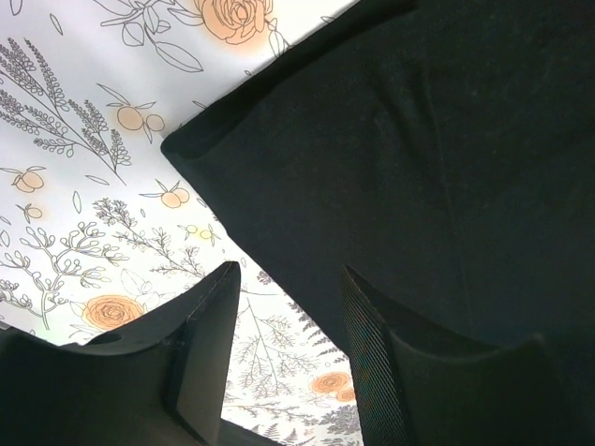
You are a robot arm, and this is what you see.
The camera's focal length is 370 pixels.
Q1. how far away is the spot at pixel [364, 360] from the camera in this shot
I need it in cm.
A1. Estimated at 9.7 cm.

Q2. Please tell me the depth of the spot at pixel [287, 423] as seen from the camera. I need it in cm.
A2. 40.3 cm, roughly.

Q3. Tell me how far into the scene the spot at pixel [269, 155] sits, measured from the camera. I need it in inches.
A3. Close to 7.4 in.

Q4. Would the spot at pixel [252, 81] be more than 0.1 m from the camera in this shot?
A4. Yes

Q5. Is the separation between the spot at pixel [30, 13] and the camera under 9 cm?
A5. No

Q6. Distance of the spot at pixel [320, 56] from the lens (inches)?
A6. I'd say 6.4 in.

